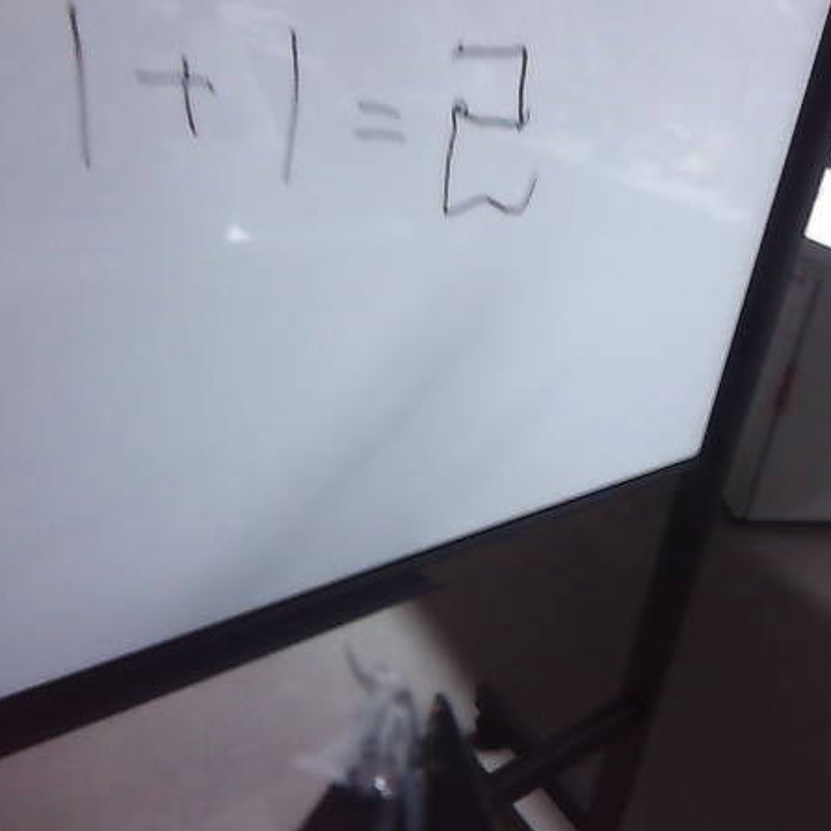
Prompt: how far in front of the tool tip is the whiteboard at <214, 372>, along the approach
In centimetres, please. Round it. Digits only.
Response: 33

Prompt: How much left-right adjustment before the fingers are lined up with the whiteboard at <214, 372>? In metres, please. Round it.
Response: 0.14 left

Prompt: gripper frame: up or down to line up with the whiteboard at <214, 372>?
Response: down

